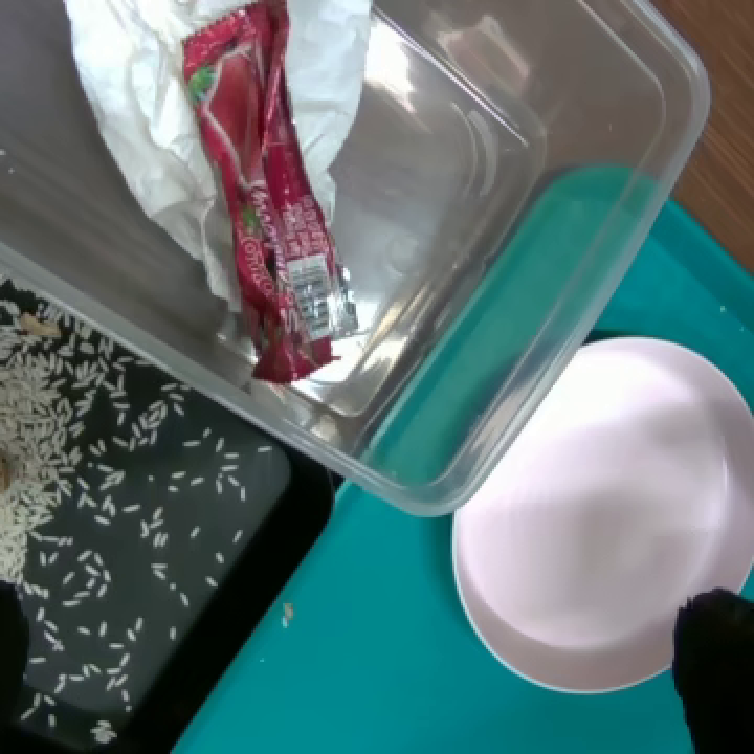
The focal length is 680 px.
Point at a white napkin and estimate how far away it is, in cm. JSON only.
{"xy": [130, 32], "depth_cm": 23.8}
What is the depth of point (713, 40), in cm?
35.5
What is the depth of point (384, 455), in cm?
30.8
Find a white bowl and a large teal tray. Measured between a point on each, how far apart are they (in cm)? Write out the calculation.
White bowl: pixel (610, 522), depth: about 36.4 cm
Large teal tray: pixel (373, 679), depth: about 33.9 cm
Gap in the image plane: about 14.7 cm
Depth gap = 36.4 - 33.9 = 2.5 cm
Distance = sqrt(gap in the image plane^2 + depth gap^2) = sqrt(14.7^2 + 2.5^2) = 14.9 cm
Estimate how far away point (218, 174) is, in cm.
24.9
